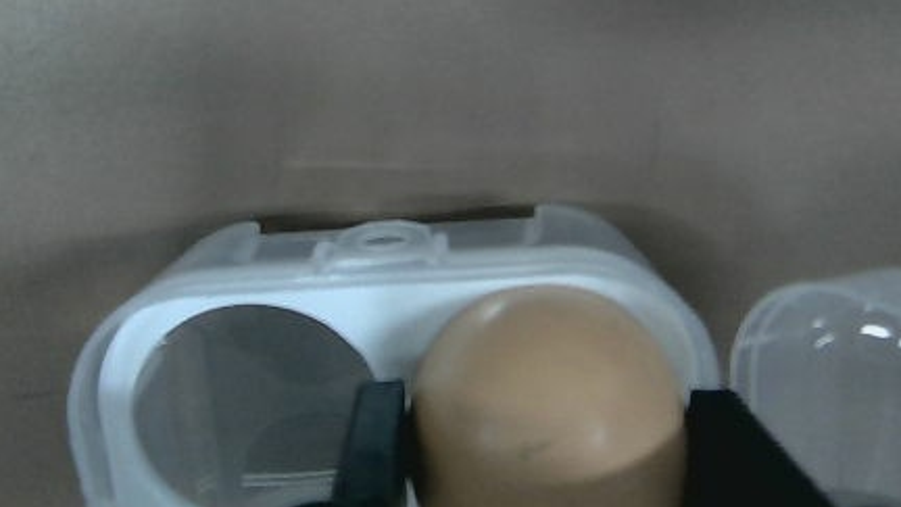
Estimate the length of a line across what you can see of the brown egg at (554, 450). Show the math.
True size ≈ 3.8 cm
Edge pixels: (418, 450), (685, 450)
Apparent size = 685 − 418 = 267 px
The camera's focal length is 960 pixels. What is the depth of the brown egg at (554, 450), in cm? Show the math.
Depth = focal length × true size ÷ apparent size = 960 × 3.8 ÷ 267 = 13.7 cm
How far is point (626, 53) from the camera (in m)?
0.180
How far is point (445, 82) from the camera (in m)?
0.183
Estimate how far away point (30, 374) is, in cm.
20.2
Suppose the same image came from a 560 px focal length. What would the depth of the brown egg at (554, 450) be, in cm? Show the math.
Depth = focal length × true size ÷ apparent size = 560 × 3.8 ÷ 267 = 8.0 cm
